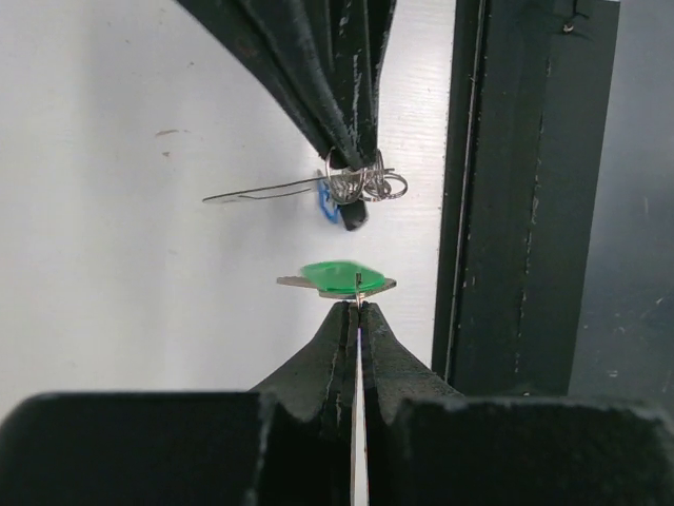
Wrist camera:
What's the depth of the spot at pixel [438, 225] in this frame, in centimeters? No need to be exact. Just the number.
41
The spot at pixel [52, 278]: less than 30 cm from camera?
No.
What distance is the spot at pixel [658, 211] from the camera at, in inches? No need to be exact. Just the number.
17
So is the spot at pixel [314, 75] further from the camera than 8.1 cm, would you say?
Yes.
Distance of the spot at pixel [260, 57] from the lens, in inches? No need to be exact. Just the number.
5
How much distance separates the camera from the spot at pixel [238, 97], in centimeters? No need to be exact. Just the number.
37
